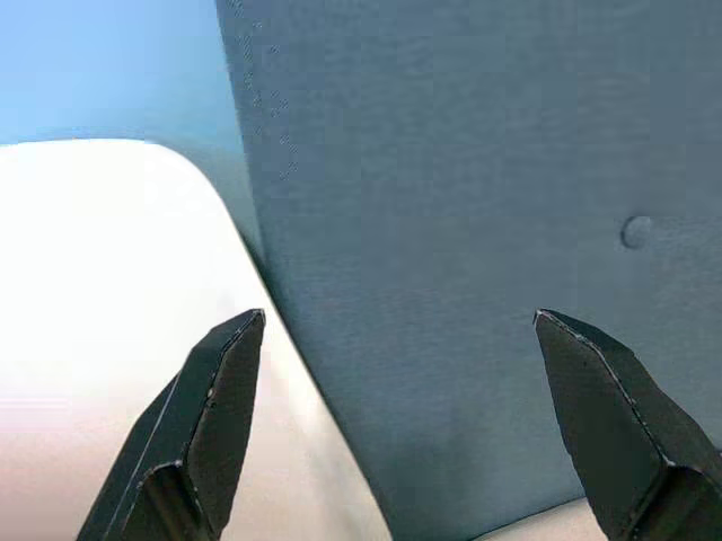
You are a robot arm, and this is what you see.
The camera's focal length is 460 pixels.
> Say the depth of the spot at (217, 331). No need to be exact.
Roughly 0.10 m.
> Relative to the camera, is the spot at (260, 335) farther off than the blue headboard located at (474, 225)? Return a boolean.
False
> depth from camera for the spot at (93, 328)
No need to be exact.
Roughly 0.21 m.
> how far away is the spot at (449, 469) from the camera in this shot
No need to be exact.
Roughly 0.28 m.
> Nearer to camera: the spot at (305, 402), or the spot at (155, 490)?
The spot at (155, 490).
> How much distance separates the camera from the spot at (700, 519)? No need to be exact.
Roughly 0.07 m.
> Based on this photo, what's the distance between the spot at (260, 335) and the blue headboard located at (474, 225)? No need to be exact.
Roughly 0.13 m.
